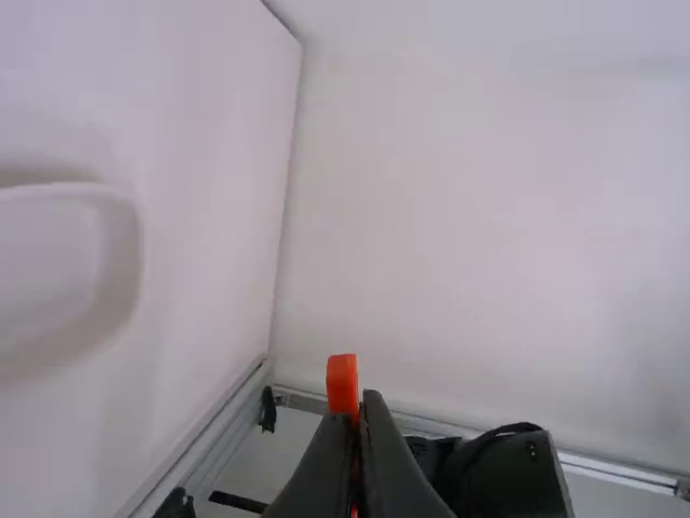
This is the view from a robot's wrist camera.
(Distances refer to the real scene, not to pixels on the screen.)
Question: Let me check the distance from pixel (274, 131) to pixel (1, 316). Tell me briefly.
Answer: Looks like 57.6 cm.

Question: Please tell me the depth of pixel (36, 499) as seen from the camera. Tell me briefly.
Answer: 37.2 cm, roughly.

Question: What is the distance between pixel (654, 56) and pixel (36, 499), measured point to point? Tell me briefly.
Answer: That's roughly 101.1 cm.

